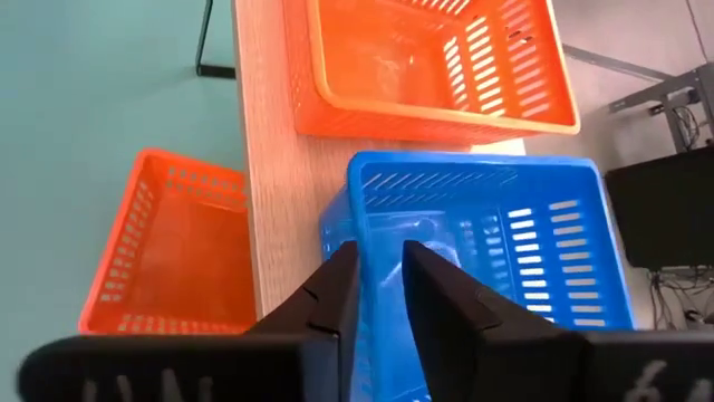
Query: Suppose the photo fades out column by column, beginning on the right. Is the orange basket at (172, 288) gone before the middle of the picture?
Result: No
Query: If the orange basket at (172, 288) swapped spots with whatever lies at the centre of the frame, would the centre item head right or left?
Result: Left
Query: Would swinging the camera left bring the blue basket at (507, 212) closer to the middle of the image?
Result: No
